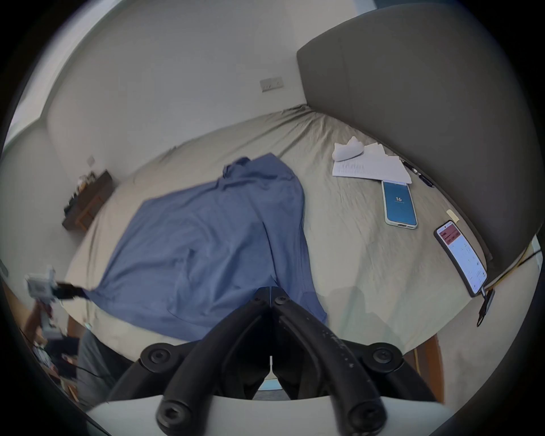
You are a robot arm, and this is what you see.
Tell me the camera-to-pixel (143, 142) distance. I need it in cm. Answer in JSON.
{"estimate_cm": 111.0}
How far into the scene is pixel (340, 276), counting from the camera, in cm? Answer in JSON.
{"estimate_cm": 22.6}
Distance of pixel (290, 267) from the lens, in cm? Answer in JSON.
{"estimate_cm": 25.8}
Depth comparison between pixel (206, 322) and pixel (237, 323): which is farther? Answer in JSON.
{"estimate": "pixel (206, 322)"}
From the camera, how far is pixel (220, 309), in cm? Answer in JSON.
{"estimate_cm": 22.9}
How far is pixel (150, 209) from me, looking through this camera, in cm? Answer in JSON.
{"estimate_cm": 52.2}
